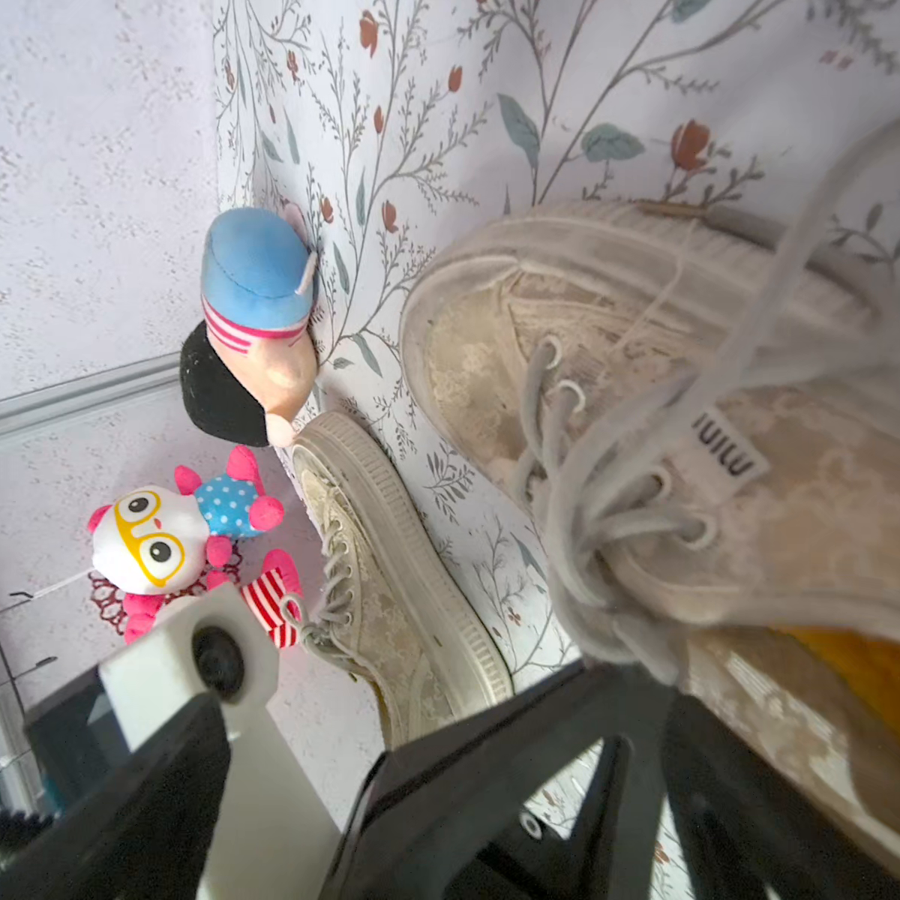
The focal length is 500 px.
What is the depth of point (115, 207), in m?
0.493
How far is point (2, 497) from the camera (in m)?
0.606
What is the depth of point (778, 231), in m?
0.133
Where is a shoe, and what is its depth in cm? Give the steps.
Pixel: (393, 626)
Edges: (311, 615), (431, 546)
Size in the image = √((431 − 311)² + (615 − 546)²) = 138 px
Actual size ≈ 9.5 cm
Distance = focal length × actual size / size in the image = 500 × 9.5 / 138 = 34.4 cm
